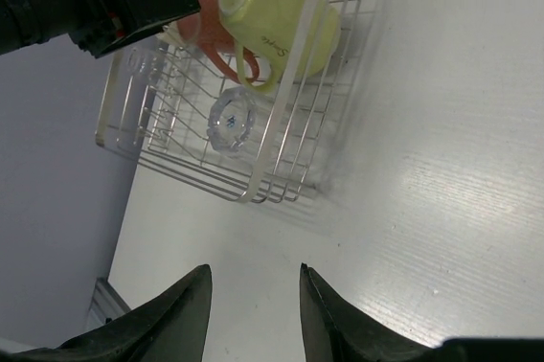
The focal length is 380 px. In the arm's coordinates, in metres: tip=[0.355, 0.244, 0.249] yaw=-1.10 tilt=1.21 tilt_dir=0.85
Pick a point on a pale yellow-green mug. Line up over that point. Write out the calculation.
Pale yellow-green mug: at (262, 26)
Where the gripper would land: (459, 285)
Error right in the image: about -0.110 m
Error up in the image: about 0.238 m
Image right, in the arm's axes = (cos(yaw), sin(yaw)) = (cos(-1.10), sin(-1.10)) = (0.454, -0.891)
Image up, in the arm's axes = (-sin(yaw), cos(yaw)) = (0.891, 0.454)
Move = error right * image right + error up * image up = -0.110 * (0.454, -0.891) + 0.238 * (0.891, 0.454) = (0.162, 0.206) m
Goal = tip + move = (0.355, 0.244) + (0.162, 0.206) = (0.517, 0.450) m
Length of the move = sqrt(0.162^2 + 0.206^2) = 0.262 m
Lined up to begin with (within 0.02 m)? 0.262 >= 0.02, so no
